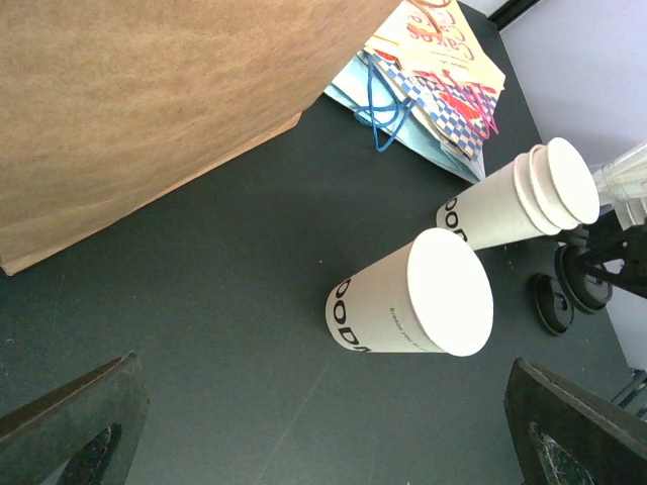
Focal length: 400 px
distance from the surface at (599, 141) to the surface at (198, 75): 78.9 cm
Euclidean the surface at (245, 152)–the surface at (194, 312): 14.5 cm
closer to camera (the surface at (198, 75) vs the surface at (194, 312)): the surface at (198, 75)
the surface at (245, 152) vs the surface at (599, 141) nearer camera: the surface at (245, 152)
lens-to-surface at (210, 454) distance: 25.3 cm
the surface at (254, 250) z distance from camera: 31.8 cm
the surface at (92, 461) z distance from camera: 8.1 cm
